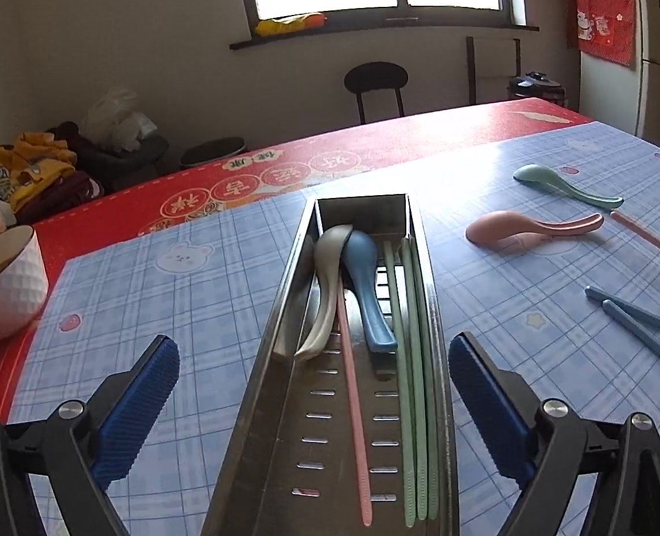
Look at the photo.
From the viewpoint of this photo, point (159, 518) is 0.138 meters away.
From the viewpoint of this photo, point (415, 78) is 1.302 meters away.
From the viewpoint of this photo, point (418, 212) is 0.269 meters away.
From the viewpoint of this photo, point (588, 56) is 1.263 meters away.
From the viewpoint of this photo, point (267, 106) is 1.179 meters away.
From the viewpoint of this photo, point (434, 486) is 0.143 meters away.
